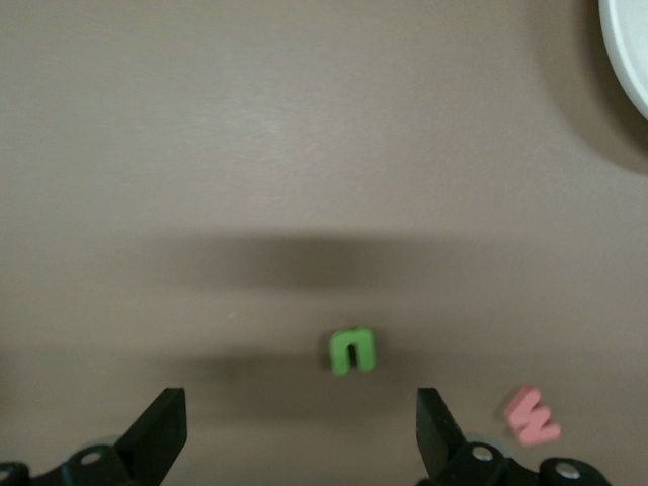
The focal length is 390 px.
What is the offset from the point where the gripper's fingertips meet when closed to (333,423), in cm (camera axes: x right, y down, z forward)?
(1.4, 4.2, 6.7)

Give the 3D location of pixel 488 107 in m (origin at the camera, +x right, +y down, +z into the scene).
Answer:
(0.088, -0.076, 0.213)

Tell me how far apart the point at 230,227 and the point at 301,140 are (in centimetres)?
6.0

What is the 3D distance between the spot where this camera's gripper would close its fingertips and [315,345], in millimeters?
60

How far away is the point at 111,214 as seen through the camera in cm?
20.6

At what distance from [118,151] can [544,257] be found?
9.53 inches

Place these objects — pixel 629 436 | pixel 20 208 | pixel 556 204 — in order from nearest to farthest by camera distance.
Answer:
pixel 20 208 → pixel 556 204 → pixel 629 436

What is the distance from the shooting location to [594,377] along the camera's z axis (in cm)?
24.0

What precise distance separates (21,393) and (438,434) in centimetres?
22.6

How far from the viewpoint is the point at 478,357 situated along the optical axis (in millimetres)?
233

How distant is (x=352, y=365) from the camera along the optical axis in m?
0.228

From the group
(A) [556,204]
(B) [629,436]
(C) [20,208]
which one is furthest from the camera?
(B) [629,436]

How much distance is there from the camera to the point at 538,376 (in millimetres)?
237

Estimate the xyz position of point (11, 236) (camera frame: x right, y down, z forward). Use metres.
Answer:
(-0.165, -0.006, 0.203)

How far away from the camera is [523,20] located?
20.9 cm

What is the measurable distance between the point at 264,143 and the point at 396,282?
0.105 metres

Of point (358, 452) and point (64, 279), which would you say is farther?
point (358, 452)

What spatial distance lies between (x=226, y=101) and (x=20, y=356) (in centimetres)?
17.8

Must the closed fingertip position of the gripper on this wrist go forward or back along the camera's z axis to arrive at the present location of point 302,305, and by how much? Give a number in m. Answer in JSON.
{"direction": "forward", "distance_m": 0.056}

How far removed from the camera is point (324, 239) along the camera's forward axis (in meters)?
0.216

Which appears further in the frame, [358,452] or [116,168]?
[358,452]

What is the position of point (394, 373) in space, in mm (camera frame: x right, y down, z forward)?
(39, 74, 230)

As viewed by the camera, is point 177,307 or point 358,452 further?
point 358,452

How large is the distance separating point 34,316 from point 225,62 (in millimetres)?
169

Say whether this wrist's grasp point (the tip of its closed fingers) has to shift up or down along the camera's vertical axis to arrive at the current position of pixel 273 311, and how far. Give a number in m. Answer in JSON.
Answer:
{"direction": "up", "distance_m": 0.027}

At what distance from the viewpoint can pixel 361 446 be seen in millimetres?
235

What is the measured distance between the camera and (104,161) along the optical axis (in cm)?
20.2
